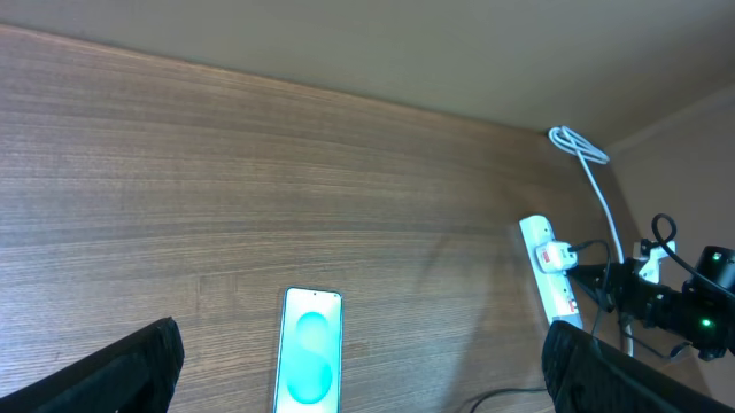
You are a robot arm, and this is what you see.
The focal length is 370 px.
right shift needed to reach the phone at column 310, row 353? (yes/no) No.
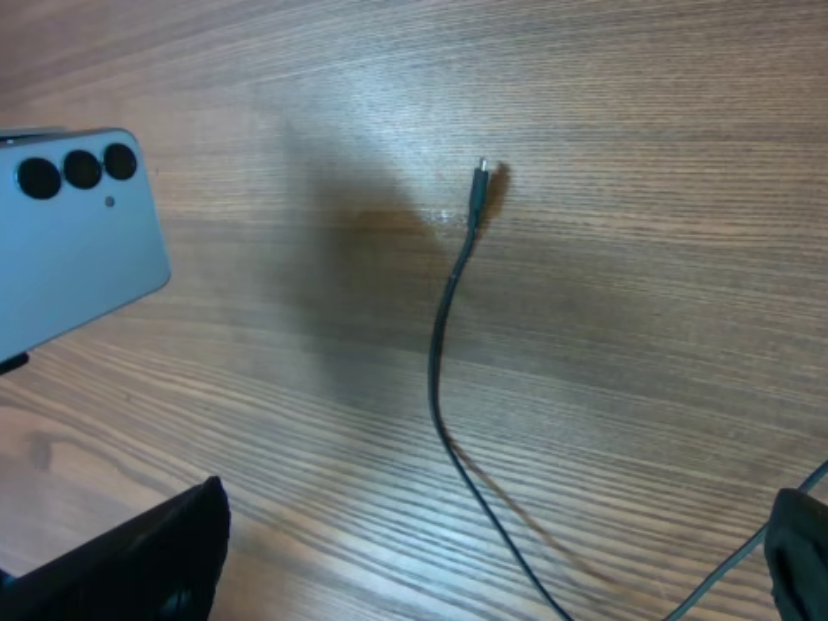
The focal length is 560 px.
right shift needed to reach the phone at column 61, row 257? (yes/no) No.
